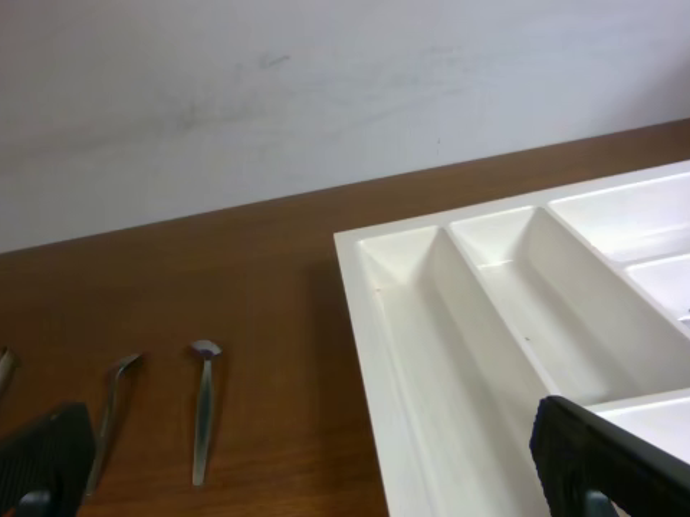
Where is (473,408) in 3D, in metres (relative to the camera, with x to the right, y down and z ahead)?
(0.082, 0.096, 0.302)

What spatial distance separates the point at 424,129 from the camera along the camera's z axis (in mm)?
596

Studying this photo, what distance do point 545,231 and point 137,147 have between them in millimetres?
477

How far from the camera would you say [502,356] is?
0.988ft

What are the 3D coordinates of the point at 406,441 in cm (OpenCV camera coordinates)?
(3.1, 9.3, 23.9)

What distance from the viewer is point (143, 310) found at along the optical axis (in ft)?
1.479

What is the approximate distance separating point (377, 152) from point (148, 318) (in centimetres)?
34.4

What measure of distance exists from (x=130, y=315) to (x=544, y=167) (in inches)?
19.38

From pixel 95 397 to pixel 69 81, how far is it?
38.3cm

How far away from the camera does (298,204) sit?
598 mm

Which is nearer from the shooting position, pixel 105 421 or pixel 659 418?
pixel 659 418

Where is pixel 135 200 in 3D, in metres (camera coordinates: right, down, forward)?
(-0.279, -0.078, 0.606)

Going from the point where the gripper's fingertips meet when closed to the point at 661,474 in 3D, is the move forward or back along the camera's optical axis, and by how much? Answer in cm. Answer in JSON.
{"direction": "back", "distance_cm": 3.0}

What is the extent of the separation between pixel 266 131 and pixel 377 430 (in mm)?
432

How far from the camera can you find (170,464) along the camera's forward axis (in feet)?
0.963

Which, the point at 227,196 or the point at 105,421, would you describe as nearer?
the point at 105,421

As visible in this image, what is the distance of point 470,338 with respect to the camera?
345 millimetres

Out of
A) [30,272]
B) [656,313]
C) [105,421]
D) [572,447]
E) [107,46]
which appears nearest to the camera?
[572,447]

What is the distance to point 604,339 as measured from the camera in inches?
12.78

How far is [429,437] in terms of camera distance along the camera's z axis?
11.36 inches

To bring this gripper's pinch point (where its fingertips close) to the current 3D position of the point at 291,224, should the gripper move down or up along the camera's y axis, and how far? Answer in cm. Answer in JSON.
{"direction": "up", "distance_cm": 7.4}

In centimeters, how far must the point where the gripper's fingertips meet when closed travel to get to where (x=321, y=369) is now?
25.5

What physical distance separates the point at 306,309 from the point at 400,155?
287mm

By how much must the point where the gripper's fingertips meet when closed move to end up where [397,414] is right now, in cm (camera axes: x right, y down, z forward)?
(3.5, 5.0, 15.9)

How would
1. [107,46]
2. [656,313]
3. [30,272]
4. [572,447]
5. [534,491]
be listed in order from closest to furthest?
[572,447], [534,491], [656,313], [107,46], [30,272]

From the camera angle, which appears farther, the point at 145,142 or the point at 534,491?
the point at 145,142

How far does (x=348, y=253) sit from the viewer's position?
0.396 metres
